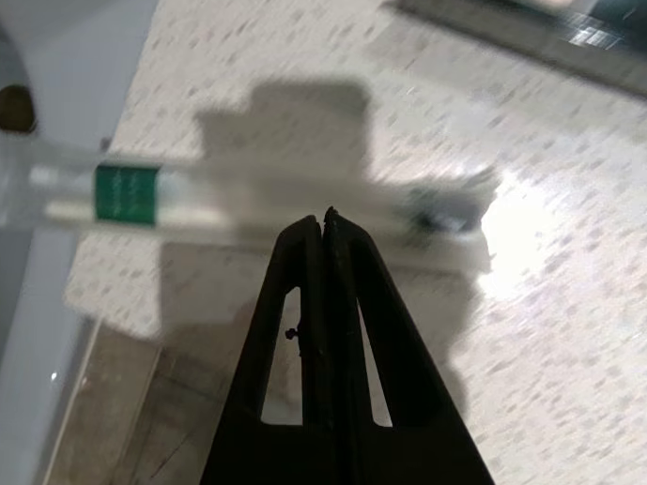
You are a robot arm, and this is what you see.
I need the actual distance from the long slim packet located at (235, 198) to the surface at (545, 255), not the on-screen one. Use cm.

12.1 cm

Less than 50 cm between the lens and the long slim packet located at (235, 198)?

yes

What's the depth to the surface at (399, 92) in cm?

24.1 cm

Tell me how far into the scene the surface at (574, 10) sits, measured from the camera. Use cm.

21.8 cm

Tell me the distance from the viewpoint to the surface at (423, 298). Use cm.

24.4 cm

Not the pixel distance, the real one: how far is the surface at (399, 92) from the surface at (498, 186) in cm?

5.2 cm

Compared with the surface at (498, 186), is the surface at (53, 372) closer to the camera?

no

